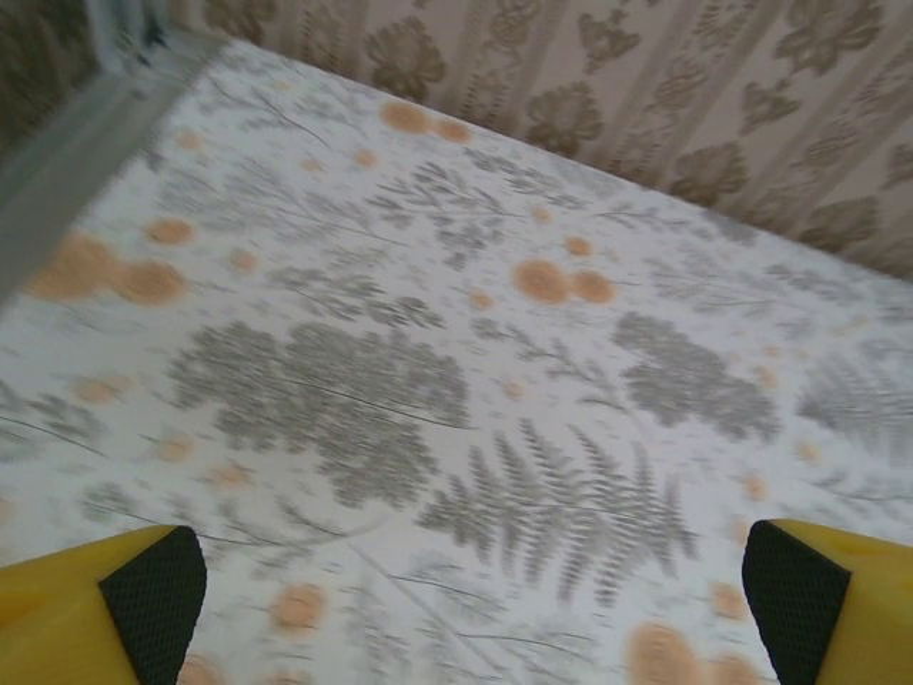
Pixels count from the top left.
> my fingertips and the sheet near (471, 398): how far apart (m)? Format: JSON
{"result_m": 0.226}
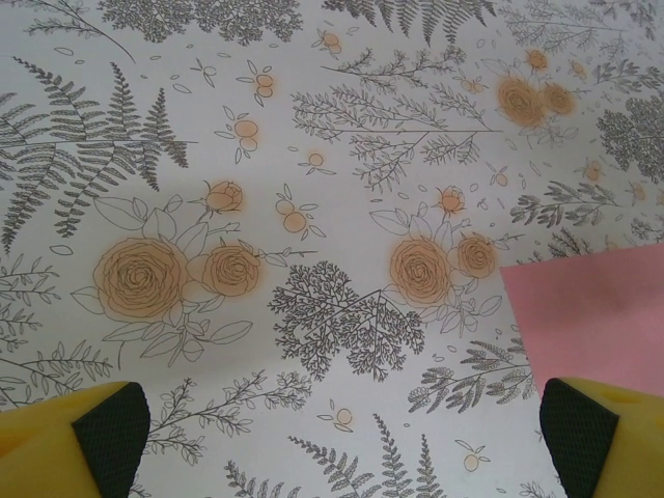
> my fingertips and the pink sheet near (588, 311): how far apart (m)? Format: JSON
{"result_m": 0.239}
